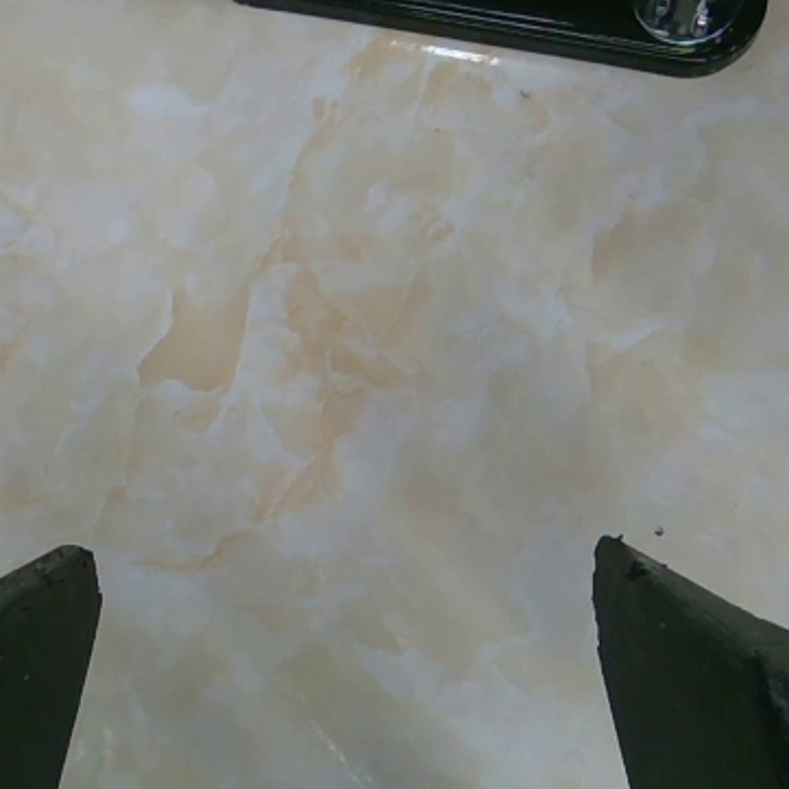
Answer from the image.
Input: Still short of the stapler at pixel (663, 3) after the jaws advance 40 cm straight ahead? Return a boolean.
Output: False
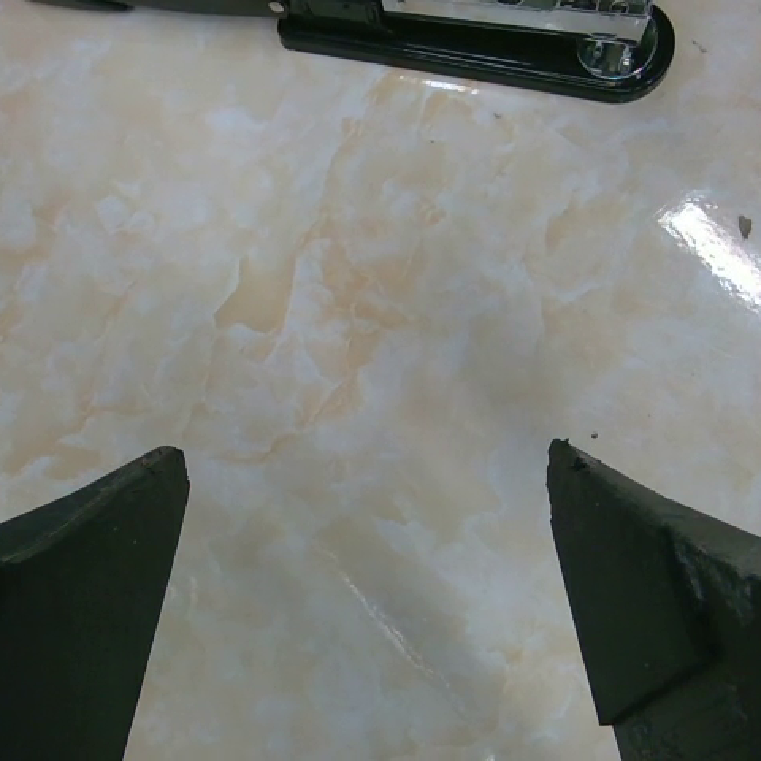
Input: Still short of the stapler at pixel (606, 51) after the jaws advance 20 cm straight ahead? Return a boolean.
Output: False
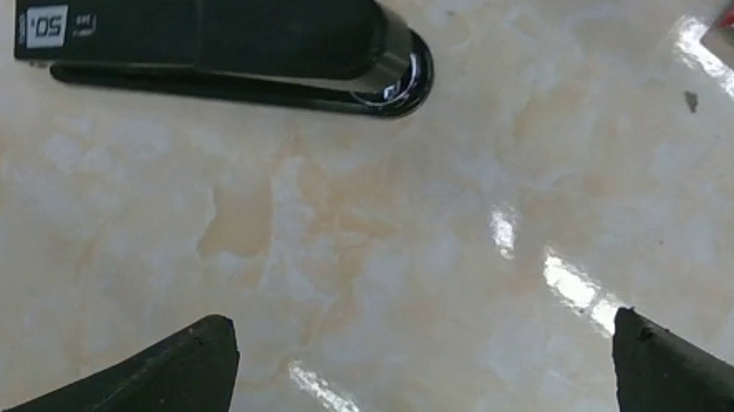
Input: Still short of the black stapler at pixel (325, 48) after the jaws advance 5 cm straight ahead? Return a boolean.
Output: True
